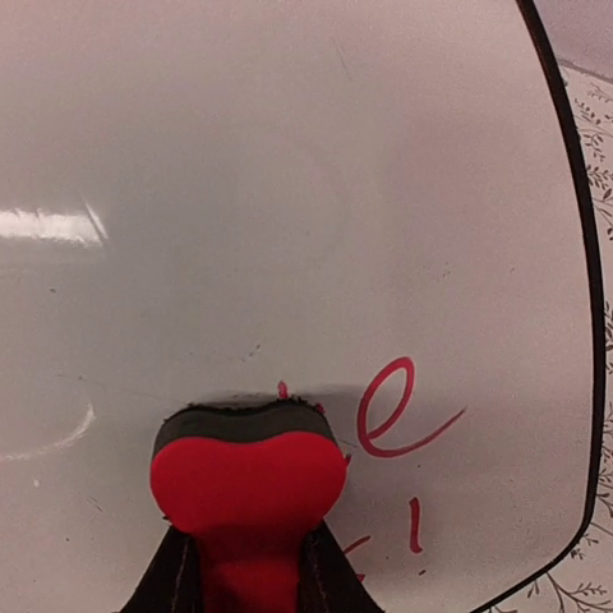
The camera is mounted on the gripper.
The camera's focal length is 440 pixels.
What's the move from fingertips to the whiteboard at pixel column 189, row 193, per gripper axis (millimetres)? Answer in JSON. Positive means left and down and forward.
=> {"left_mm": 12, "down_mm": -72, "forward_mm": 19}
How much should the hand move up or down, in its own frame, to line up with the red eraser at pixel column 248, row 478 (millimetres)? Answer in JSON. Use signs: + is down.
=> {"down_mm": -27}
